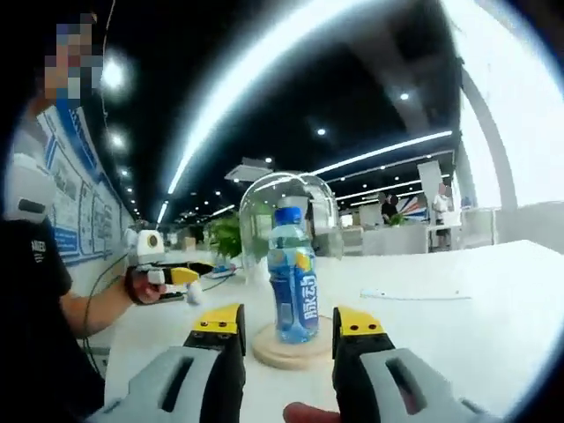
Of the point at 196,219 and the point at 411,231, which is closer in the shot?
the point at 411,231

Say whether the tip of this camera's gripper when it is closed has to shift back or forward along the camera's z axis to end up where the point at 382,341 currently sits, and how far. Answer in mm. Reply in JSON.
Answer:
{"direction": "back", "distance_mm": 66}

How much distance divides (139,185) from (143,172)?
31.78 inches

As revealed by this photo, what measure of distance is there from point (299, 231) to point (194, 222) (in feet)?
18.785

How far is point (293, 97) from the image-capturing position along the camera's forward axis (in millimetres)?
2260

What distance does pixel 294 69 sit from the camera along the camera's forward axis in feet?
5.783

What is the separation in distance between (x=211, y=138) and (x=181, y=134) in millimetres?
588

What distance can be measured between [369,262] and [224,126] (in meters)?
2.954

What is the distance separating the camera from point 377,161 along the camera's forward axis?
4.167 metres

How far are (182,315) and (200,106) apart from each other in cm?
271.6

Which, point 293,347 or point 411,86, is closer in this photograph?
point 293,347

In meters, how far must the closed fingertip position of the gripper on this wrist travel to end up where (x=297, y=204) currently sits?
0.157

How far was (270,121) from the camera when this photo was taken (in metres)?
2.746

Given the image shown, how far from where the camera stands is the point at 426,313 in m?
0.249

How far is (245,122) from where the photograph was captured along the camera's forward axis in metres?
2.697

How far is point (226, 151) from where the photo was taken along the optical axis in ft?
11.236

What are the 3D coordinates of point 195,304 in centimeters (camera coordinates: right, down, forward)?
(-27.4, 25.1, 44.8)

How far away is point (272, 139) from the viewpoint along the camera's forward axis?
3262 mm

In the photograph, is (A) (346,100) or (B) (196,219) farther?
(B) (196,219)

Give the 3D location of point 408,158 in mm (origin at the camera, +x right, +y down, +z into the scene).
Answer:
(3043, -1531, 3928)

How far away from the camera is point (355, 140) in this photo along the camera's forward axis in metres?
3.271

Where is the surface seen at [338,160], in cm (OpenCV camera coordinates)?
(111.3, -129.7, 402.4)

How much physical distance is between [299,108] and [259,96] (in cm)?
64.6

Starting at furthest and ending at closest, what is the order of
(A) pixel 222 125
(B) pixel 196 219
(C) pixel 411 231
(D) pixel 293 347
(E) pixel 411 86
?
(B) pixel 196 219
(A) pixel 222 125
(E) pixel 411 86
(C) pixel 411 231
(D) pixel 293 347

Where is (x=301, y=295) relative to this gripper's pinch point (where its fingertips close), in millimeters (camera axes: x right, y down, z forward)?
(5, 51, 112)

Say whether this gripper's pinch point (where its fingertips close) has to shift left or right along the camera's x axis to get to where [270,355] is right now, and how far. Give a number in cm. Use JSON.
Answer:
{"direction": "left", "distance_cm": 3.9}

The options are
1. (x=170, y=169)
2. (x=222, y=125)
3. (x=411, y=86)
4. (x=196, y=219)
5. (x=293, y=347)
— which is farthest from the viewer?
(x=196, y=219)
